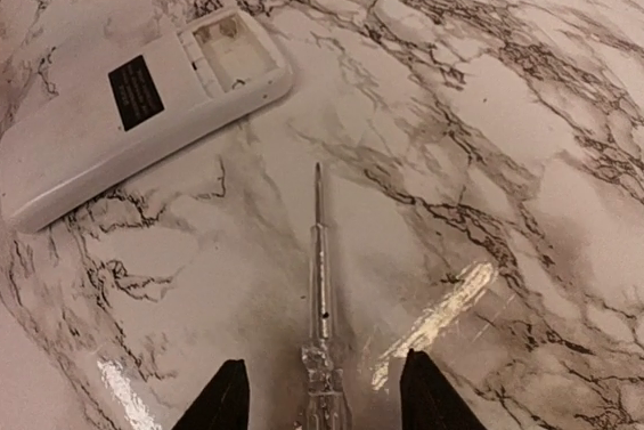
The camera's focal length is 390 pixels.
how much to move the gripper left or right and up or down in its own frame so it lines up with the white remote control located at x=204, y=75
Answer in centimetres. To line the gripper up with the white remote control located at x=204, y=75 in its own frame, it should move 4.5 centimetres to the left and 5.8 centimetres up.
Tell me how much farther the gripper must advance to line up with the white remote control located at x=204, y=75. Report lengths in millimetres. Along the tool axis, the white remote control located at x=204, y=75 sits beyond the tool tip by 84 millimetres.
